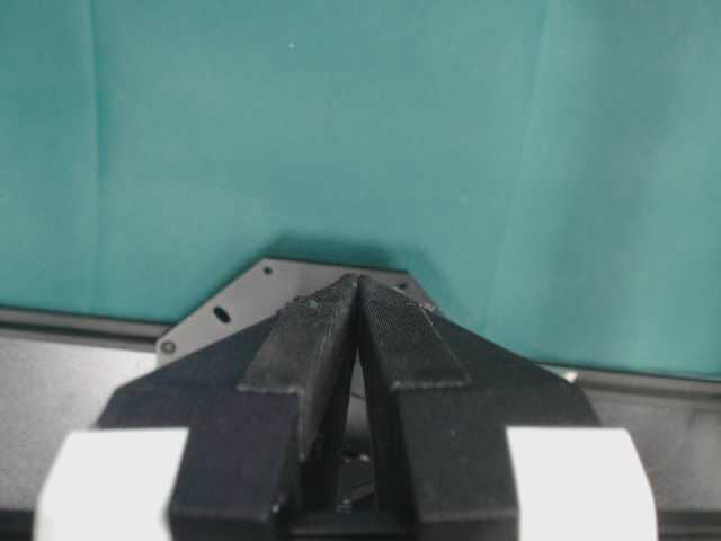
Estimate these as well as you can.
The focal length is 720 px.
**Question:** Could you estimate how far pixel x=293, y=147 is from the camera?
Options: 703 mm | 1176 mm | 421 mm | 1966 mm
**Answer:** 421 mm

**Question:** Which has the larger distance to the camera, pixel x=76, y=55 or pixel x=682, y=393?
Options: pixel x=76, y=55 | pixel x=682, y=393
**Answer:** pixel x=682, y=393

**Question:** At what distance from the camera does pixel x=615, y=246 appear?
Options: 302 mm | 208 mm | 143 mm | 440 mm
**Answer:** 440 mm

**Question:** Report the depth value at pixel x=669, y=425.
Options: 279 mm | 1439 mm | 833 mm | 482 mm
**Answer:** 482 mm

